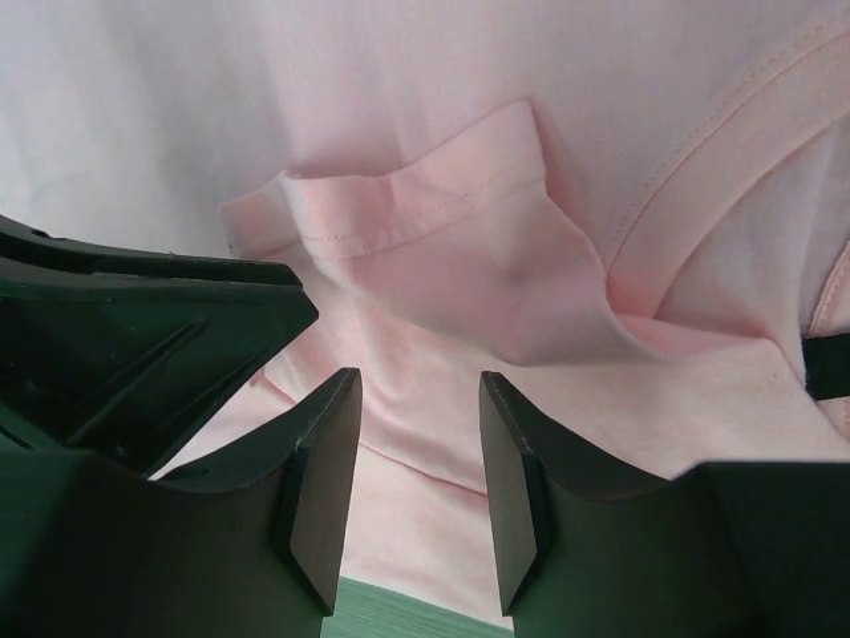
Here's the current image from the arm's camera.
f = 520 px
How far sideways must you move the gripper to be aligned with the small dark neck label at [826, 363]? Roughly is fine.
Right 10 cm
